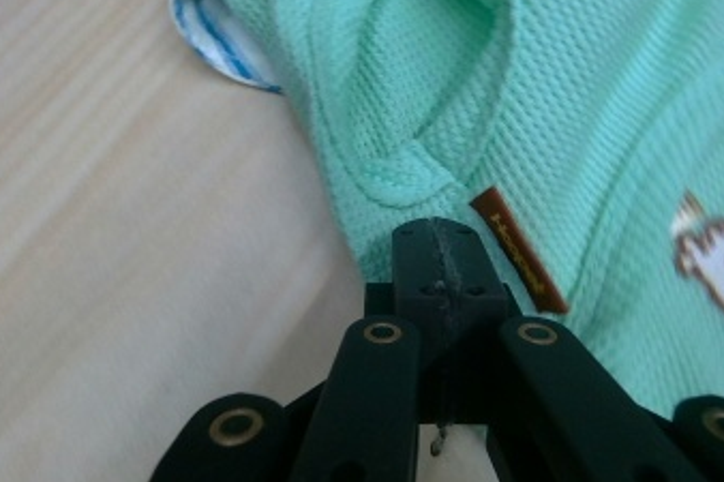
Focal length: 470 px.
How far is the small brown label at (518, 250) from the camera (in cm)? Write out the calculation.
Actual span ~ 2.9 cm
Endpoints: (482, 195), (559, 313)
Span in pixels = sqrt((559 - 482)**2 + (313 - 195)**2) = 141 px
Distance = focal length * actual span / span in pixels = 470 * 2.9 / 141 = 9.7 cm
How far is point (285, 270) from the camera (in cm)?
11.6
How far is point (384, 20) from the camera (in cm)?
11.2
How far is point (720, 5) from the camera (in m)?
0.12
